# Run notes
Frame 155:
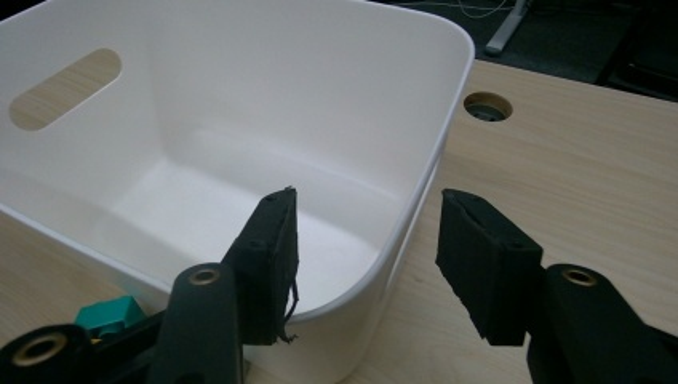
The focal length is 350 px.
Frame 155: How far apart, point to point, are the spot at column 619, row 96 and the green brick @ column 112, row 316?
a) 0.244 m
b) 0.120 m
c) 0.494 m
c

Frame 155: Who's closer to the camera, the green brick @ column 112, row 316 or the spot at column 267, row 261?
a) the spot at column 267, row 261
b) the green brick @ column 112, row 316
a

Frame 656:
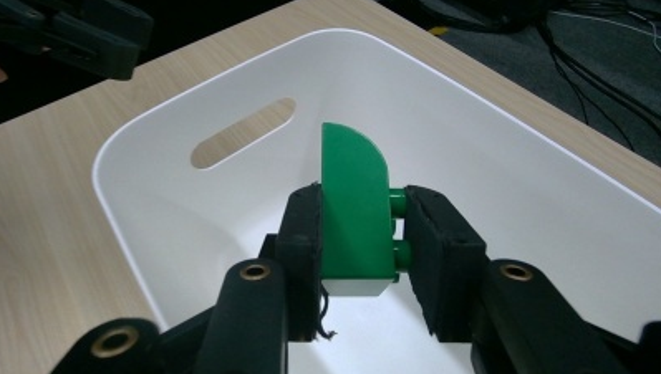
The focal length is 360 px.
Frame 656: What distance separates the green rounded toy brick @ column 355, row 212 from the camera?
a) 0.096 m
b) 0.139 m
a

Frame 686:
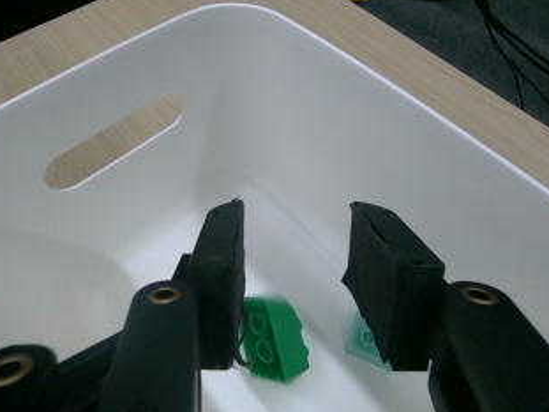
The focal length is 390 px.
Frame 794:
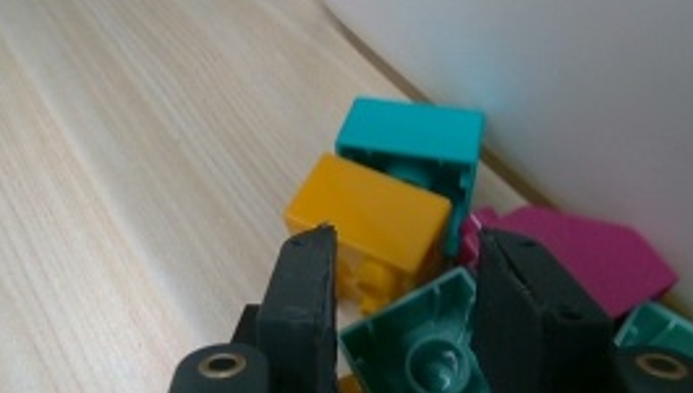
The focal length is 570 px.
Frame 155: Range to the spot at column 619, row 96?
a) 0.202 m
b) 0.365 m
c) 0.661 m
b

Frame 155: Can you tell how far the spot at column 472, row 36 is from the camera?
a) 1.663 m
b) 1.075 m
a

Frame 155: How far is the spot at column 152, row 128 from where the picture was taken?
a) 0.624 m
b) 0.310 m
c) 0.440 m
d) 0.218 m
b

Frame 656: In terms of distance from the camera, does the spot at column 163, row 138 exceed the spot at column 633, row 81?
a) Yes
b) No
b

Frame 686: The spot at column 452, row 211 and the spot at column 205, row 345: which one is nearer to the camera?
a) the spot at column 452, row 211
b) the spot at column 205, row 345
b

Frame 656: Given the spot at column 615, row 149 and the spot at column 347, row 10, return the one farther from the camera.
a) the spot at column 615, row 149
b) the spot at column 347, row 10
b

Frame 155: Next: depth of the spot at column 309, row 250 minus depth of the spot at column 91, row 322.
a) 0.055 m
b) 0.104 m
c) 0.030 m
a

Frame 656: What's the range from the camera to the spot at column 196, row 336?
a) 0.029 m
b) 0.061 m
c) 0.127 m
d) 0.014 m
b

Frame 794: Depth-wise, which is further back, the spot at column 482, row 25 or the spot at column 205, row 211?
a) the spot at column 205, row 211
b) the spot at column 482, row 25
a

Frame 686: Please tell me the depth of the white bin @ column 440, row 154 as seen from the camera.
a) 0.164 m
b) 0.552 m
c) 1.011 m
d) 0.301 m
a

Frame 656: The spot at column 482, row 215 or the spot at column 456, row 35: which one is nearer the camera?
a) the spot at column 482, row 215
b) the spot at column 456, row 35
a

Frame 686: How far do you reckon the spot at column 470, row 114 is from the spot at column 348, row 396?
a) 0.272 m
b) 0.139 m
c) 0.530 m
a

